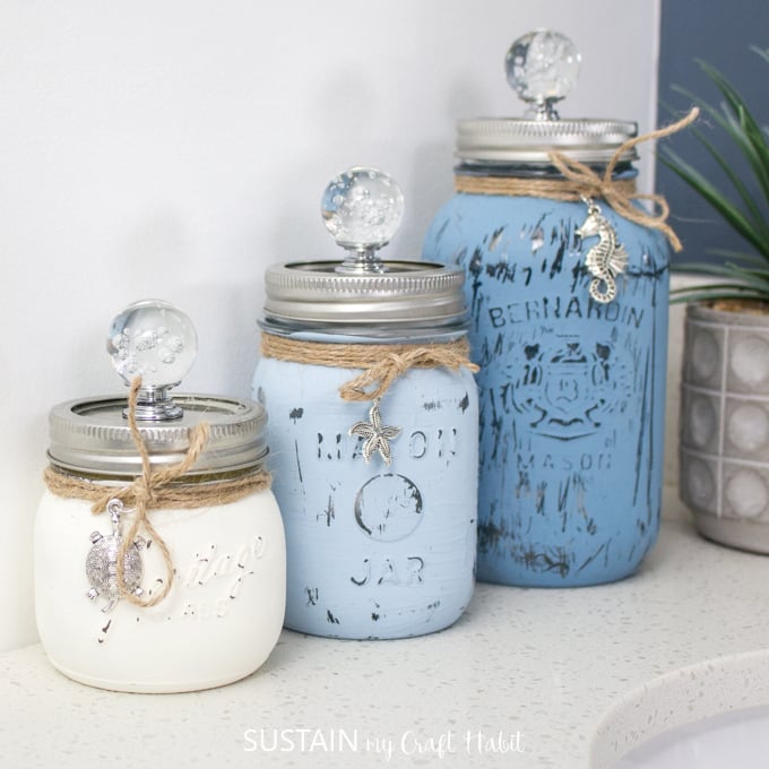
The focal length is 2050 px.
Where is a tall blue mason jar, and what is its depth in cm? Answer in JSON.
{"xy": [559, 345], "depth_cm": 78.2}
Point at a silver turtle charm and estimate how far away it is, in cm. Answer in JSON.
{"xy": [110, 562], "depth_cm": 66.6}
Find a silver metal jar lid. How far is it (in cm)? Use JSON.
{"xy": [157, 413], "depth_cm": 68.8}
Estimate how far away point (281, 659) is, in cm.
72.5
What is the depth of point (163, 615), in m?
0.671
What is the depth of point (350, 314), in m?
0.719
